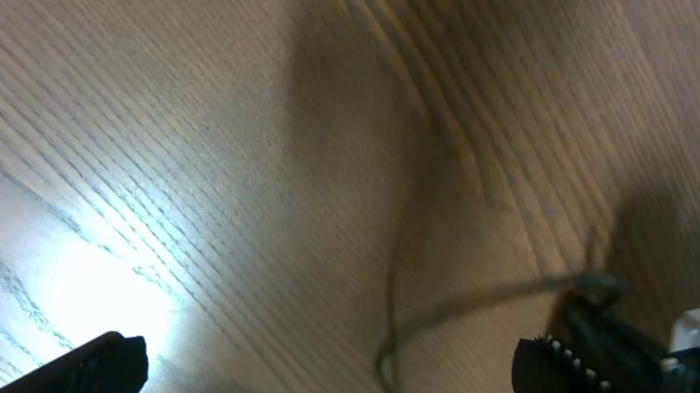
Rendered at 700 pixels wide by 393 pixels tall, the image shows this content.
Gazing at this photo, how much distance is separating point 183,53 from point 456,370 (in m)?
0.271

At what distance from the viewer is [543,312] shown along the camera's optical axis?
0.305 metres

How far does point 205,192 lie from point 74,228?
7.4 centimetres

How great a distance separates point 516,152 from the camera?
27.4 centimetres

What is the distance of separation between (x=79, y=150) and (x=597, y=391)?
243 mm

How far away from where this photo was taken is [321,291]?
10.37 inches

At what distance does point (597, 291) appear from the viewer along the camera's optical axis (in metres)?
0.313

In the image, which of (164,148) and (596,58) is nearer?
(164,148)

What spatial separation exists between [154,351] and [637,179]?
342mm

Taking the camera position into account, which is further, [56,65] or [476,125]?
[476,125]

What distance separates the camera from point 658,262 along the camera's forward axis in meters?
0.319

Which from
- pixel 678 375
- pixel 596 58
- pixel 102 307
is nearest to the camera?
pixel 678 375

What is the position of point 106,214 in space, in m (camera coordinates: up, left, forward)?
(-0.010, 0.135, 0.225)

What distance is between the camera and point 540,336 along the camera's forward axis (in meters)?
0.309

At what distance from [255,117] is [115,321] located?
0.146 m

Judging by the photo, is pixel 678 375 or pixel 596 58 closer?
pixel 678 375

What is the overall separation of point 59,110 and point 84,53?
32 millimetres

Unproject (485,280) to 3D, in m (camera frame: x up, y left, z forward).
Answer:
(-0.058, -0.092, 0.289)

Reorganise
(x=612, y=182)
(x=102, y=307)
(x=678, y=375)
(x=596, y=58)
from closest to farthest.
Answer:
(x=678, y=375), (x=102, y=307), (x=596, y=58), (x=612, y=182)

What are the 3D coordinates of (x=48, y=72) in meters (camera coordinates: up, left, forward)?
(0.063, 0.153, 0.206)

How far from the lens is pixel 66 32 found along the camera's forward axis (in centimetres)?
20.4

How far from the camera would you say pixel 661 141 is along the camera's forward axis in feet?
0.976

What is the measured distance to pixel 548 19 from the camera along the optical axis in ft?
0.856
